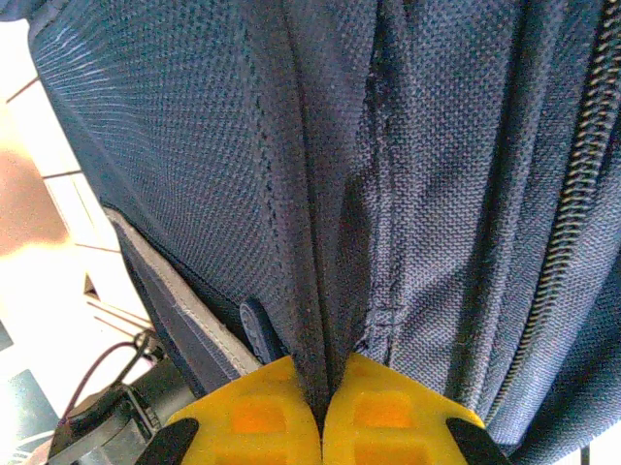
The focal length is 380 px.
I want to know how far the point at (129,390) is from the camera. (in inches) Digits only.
15.3
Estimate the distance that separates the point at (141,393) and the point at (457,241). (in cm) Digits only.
39.9
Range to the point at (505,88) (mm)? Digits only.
78
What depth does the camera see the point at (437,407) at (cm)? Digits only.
6.5
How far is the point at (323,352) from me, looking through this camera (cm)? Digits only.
7.6
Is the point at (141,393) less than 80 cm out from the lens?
yes
